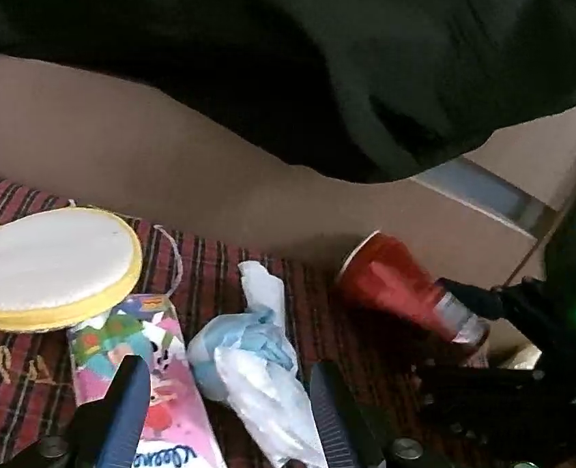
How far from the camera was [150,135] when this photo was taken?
0.25 metres

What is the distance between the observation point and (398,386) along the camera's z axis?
254 mm

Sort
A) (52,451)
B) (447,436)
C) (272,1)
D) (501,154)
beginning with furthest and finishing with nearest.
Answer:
1. (501,154)
2. (447,436)
3. (272,1)
4. (52,451)

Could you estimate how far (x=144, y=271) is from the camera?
0.24 meters

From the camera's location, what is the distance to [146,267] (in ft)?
0.81

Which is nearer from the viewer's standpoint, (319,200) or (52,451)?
(52,451)

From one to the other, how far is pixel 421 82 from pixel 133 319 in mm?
185

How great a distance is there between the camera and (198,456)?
0.478 feet

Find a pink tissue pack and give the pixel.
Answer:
(152, 410)

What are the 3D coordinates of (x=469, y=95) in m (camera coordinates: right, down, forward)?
(0.099, -0.074, 0.202)

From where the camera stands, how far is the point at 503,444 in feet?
0.51

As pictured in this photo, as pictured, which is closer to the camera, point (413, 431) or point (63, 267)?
point (63, 267)

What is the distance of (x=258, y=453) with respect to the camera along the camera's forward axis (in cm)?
18.2

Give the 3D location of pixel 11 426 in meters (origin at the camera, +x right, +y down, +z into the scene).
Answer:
(-0.117, 0.084, 0.138)

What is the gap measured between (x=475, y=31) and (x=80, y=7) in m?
0.21

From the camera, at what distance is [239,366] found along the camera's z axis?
182 mm

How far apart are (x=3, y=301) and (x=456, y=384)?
0.720ft

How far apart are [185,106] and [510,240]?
26.8cm
